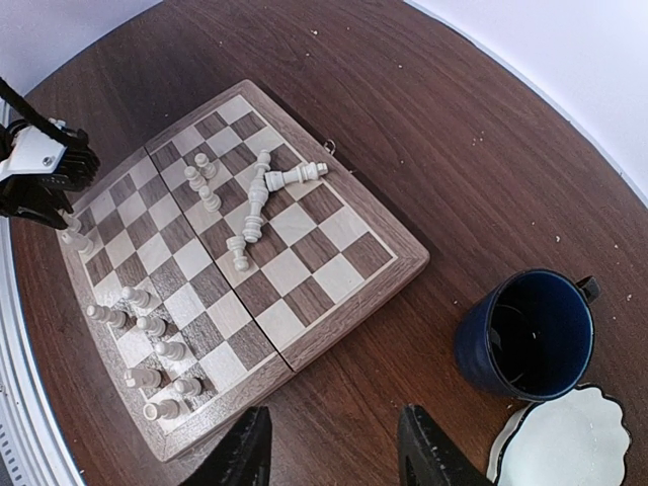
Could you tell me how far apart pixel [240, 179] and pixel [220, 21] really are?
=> The straight-line distance between pixel [240, 179] and pixel [220, 21] is 35.3 centimetres.
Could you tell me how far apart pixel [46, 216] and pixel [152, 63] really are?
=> The straight-line distance between pixel [46, 216] and pixel [152, 63] is 32.2 centimetres.
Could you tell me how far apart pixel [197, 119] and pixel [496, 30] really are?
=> The straight-line distance between pixel [197, 119] and pixel [496, 30] is 42.3 centimetres.
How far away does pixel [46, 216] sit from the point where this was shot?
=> The camera is separated from pixel [46, 216] by 23.9 centimetres.
